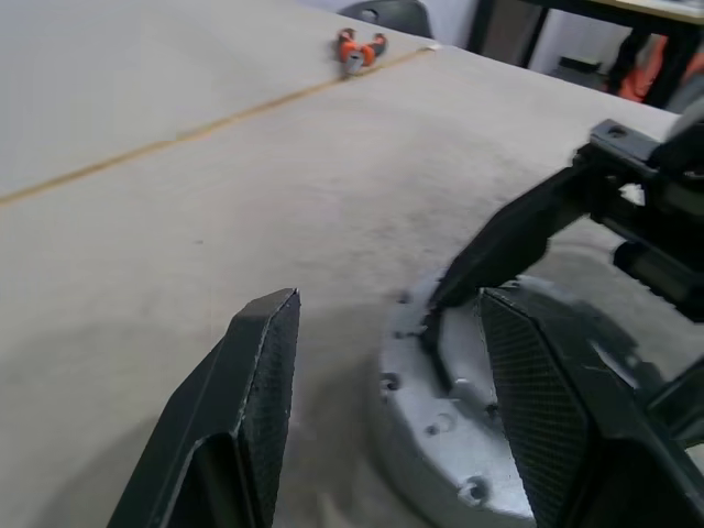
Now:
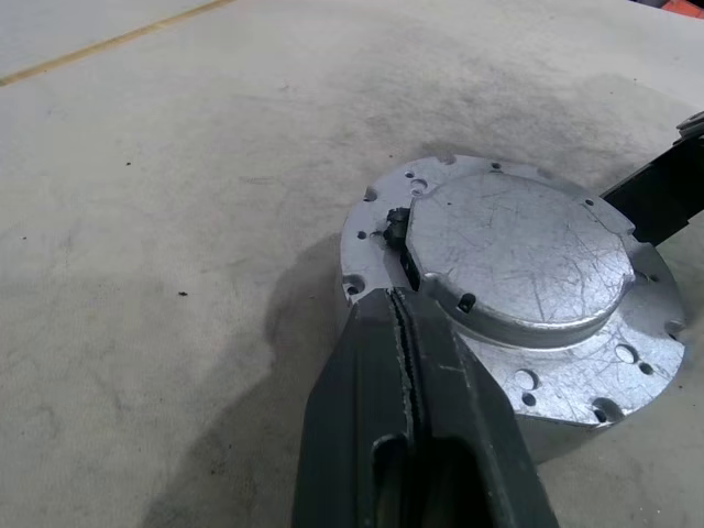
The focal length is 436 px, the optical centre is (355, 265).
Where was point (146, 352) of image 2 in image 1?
hidden
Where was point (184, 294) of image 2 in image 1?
hidden
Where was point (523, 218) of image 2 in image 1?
hidden
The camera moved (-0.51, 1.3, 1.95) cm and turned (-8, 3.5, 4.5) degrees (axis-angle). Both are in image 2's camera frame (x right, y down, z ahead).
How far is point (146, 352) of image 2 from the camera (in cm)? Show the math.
Match in image 1: hidden, so can't triangulate
Estimated depth ≈ 12.4 cm
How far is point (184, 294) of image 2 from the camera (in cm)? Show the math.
Match in image 1: hidden, so can't triangulate
Estimated depth ≈ 13.8 cm
